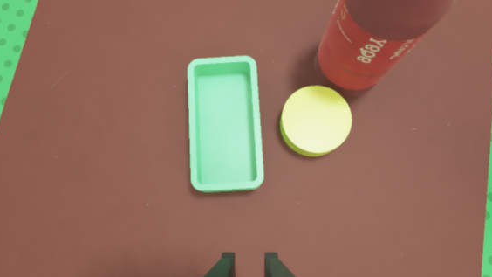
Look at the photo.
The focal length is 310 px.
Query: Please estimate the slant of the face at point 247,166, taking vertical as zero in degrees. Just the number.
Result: 90
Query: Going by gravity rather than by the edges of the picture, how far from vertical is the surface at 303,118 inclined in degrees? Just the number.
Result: 90
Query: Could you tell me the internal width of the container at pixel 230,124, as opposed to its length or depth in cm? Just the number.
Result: 4.2
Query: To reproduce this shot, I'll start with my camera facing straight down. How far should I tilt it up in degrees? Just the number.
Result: 13
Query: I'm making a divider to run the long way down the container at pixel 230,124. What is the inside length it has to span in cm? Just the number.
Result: 8.9
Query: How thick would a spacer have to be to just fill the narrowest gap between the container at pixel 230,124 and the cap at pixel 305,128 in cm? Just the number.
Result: 1.7
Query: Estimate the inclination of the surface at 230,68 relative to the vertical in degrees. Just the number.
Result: 1
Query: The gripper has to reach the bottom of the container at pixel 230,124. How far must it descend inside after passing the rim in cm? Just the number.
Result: 1.8
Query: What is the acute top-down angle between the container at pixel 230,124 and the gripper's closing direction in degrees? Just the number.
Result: 87
